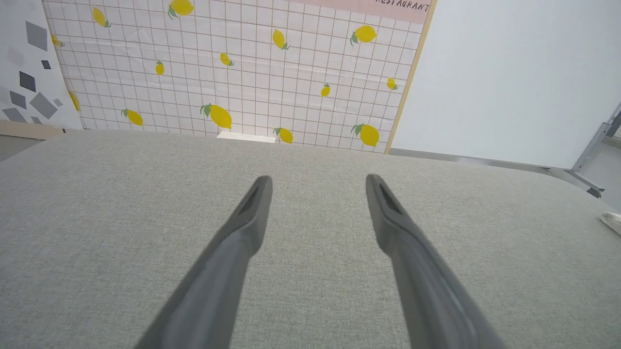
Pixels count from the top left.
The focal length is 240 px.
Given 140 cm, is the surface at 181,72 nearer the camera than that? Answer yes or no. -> Yes.
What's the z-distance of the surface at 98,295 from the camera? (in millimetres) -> 175
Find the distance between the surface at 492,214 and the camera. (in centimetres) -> 32.7
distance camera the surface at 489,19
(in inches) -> 34.4
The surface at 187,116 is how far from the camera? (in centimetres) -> 89.7
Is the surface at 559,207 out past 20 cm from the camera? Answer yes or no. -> Yes.
